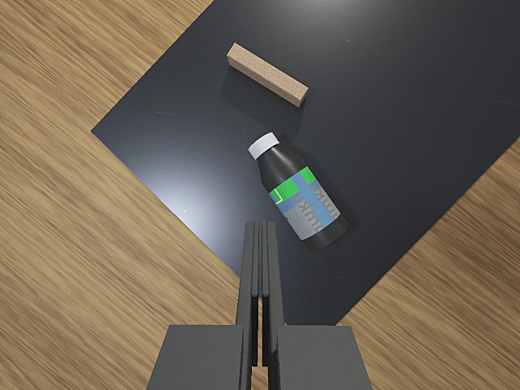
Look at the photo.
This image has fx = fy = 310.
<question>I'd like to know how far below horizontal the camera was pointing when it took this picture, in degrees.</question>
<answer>87°</answer>
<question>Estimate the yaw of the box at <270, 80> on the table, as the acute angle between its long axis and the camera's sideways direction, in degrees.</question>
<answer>33°</answer>
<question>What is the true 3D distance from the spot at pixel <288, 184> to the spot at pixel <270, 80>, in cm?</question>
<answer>11.2 centimetres</answer>
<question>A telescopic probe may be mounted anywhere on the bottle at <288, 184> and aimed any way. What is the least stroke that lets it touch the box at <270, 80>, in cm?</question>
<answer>4.3 centimetres</answer>
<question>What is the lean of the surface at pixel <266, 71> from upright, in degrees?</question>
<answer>90°</answer>
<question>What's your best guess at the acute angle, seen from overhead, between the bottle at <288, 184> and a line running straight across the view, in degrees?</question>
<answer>55°</answer>
